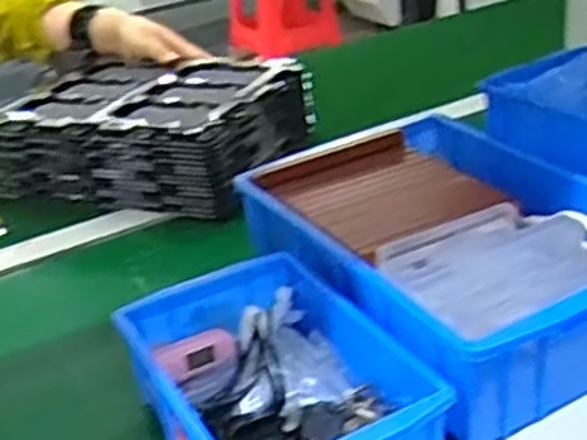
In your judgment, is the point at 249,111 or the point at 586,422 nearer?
the point at 586,422

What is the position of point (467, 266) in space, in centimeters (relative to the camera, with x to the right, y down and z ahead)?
(10.9, 2.9, 55.2)

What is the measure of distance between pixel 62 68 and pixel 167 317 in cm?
62.3

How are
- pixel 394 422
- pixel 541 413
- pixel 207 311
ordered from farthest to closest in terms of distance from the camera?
pixel 207 311
pixel 541 413
pixel 394 422

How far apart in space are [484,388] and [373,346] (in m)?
0.08

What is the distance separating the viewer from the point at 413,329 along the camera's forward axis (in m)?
0.53

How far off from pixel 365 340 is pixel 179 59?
0.53 m

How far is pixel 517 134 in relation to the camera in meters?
0.70

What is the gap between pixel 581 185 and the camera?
648 millimetres

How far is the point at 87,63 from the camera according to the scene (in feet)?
3.69

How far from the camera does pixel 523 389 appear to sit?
20.47 inches

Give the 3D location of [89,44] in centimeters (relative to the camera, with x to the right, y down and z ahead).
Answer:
(-25.9, -22.3, 111.2)

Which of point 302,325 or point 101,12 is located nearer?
point 302,325

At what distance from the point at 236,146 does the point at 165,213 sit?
0.313 ft

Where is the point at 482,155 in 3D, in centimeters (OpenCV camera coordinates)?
(15.9, -5.4, 73.6)

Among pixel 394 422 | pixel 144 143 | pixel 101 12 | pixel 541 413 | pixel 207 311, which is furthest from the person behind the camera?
pixel 101 12

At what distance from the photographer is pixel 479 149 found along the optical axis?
2.425 feet

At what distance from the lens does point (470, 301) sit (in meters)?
0.53

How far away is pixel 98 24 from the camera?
1053 mm

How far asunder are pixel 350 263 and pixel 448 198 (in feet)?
0.45

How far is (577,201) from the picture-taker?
65.6 centimetres

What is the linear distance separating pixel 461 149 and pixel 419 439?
332mm

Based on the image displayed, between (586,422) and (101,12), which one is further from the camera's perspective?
(101,12)
